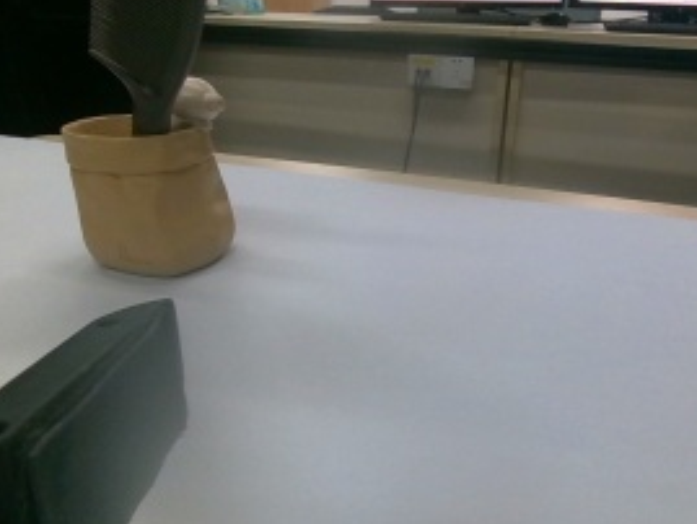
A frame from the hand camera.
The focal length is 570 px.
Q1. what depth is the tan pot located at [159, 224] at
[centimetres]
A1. Close to 29.9 centimetres.

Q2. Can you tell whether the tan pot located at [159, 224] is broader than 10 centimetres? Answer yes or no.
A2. No

